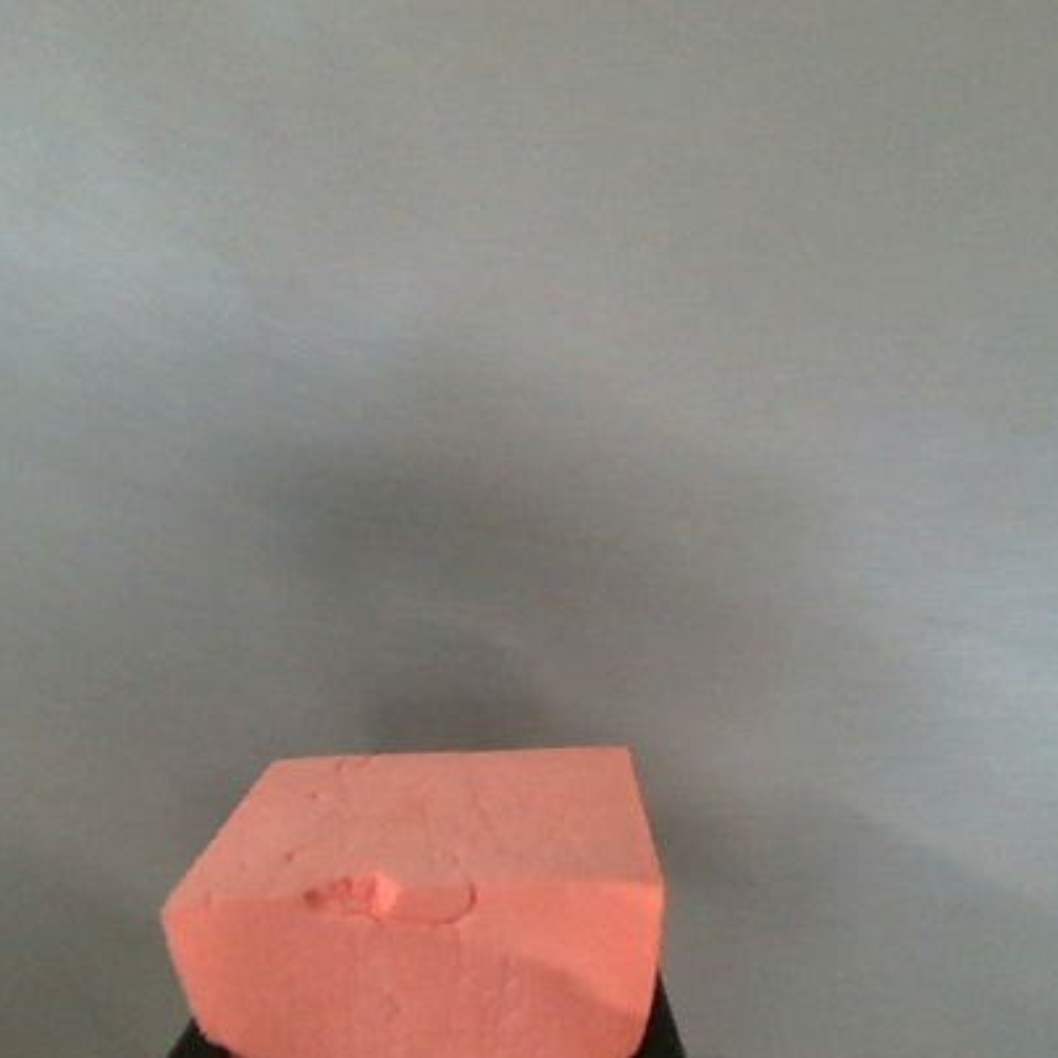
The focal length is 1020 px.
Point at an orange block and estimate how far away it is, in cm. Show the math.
Pixel: (416, 933)
Opposite edges: (190, 1004), (647, 1004)
Size in pixels = 647 - 190 = 457 px
Actual size ≈ 5.6 cm
Distance = focal length * actual size / size in pixels = 1020 * 5.6 / 457 = 12.5 cm
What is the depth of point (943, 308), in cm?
23.4
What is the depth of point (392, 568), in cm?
26.9
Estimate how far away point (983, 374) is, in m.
0.233
